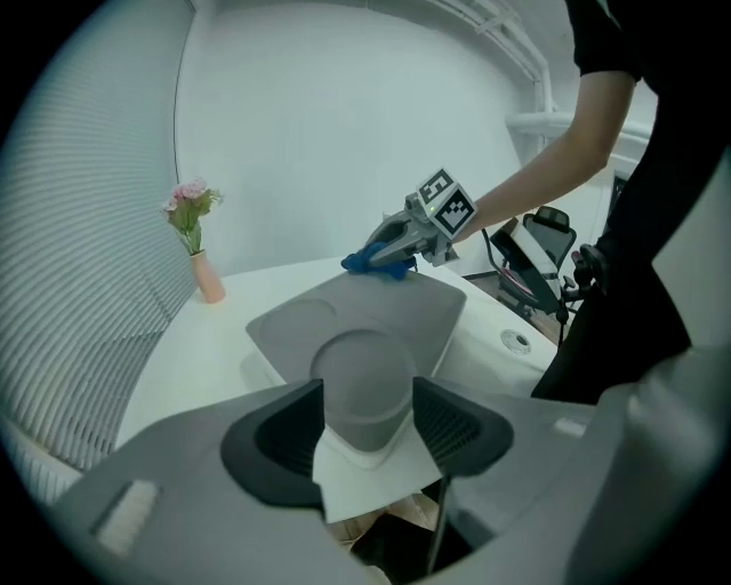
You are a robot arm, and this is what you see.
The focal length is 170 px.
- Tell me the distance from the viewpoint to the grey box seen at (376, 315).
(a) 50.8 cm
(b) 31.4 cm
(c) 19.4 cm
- c
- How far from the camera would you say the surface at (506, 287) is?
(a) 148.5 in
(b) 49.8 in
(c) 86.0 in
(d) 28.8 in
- b
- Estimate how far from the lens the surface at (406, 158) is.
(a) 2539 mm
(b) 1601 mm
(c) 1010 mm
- c
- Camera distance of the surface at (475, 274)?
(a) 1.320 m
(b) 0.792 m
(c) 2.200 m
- c
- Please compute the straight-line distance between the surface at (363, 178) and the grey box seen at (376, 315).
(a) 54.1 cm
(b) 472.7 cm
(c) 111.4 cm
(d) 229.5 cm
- c
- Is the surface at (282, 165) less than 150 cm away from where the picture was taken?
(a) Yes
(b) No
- a
